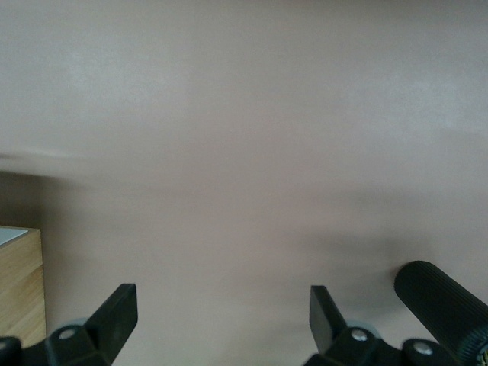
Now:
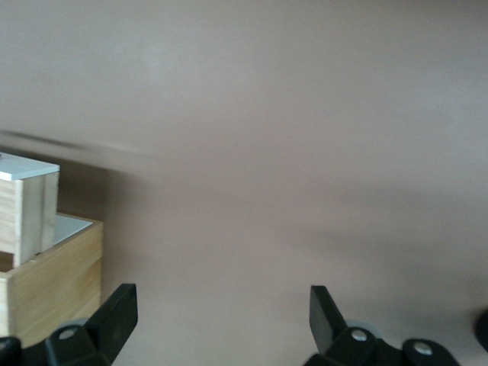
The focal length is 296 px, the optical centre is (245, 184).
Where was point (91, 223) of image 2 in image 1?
[26, 231]
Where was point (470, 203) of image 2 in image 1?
[374, 175]
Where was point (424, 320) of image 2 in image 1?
[352, 285]
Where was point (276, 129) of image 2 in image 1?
[198, 123]
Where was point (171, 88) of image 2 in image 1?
[94, 93]
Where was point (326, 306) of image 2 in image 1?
on the gripper
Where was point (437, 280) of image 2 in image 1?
[357, 247]
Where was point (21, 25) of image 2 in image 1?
out of view
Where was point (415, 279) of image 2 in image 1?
[339, 249]
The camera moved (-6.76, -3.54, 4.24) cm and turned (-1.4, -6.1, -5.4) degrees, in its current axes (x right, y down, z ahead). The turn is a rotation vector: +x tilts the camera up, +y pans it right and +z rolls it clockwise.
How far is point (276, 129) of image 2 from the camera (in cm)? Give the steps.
In image 1: (198, 123)
Lens distortion: small
With the camera's turn undone = (198, 123) rotated by (1.4, 6.1, 5.4) degrees = (236, 113)
Parallax in x = 236 - 276 = -40 px
Pixels from centre = 236 - 245 = -9 px
Depth = (focal length · move right - pixels from centre · move ahead) / parallax = (296 · (-6.76) - (-9) · 4.24) / (-40) = (-2000.96 - (-38.16)) / (-40) = -1962.8 / (-40) = 49.1 cm
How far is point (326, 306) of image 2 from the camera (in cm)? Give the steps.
In image 1: it moves with the camera, so can't triangulate
Depth ≈ 12.4 cm
